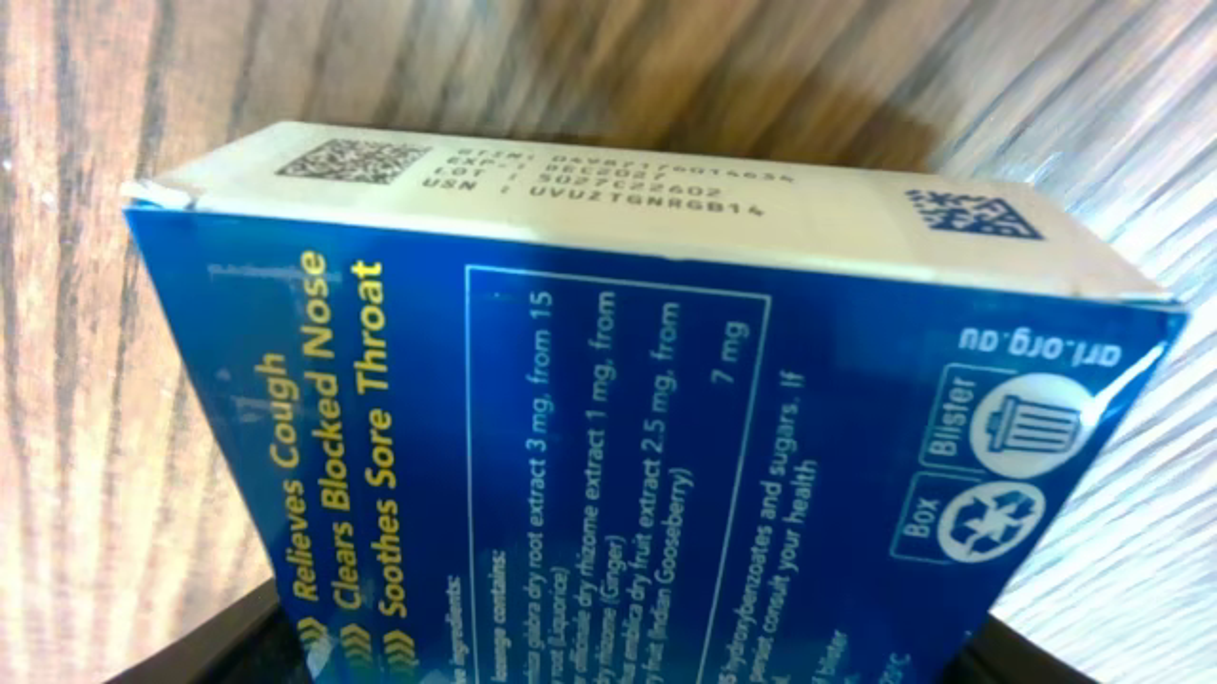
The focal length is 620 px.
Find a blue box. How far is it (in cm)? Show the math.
Pixel: (666, 411)
Edge pixels: (197, 392), (1086, 465)
Span in pixels = √((1086 − 197)² + (465 − 392)²) = 892 px
Physical span ≈ 7.8 cm
Depth = focal length × physical span / span in pixels = 620 × 7.8 / 892 = 5.4 cm
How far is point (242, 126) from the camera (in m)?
0.08
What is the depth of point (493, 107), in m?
0.07
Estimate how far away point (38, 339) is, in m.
0.10
